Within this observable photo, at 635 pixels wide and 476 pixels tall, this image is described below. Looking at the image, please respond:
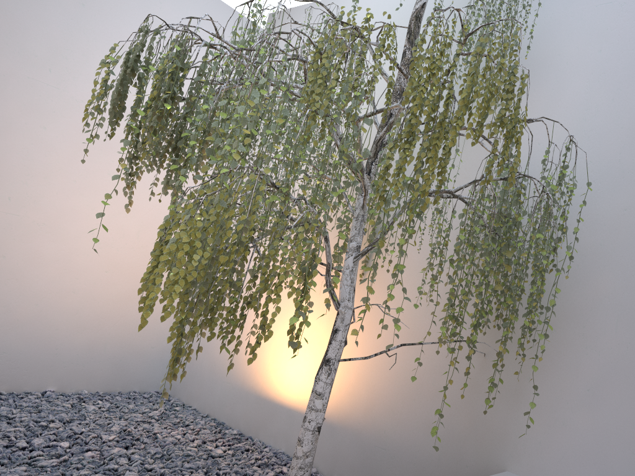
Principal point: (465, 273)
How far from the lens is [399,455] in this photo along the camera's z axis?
9.64 feet

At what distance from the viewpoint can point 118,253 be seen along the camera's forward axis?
3.91 m

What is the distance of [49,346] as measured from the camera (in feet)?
11.9

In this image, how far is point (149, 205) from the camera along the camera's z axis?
4.04 meters

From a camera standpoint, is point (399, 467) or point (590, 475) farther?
point (399, 467)

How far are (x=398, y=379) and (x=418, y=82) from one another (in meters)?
1.75

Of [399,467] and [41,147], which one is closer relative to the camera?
[399,467]

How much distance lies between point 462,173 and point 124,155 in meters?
2.63

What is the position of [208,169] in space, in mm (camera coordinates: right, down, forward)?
(-977, -394, 1977)

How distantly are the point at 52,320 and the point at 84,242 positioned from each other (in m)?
0.57

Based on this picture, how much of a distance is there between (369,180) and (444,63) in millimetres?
926

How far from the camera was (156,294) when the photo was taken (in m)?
1.49

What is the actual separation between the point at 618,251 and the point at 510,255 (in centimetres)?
64

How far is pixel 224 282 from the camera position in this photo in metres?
1.76

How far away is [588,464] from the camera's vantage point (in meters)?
2.37

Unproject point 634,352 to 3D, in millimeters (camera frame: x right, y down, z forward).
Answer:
(780, 359, 2365)

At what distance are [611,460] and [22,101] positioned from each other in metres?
4.14

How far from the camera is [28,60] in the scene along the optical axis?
131 inches

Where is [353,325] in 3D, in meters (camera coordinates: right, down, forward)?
(-0.70, 0.33, 3.33)

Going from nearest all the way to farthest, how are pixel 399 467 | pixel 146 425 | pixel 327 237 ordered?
pixel 327 237, pixel 399 467, pixel 146 425

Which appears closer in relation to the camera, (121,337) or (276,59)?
(276,59)

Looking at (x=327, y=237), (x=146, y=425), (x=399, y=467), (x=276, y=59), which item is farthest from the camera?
(x=146, y=425)

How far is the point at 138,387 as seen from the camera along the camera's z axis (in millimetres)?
4164
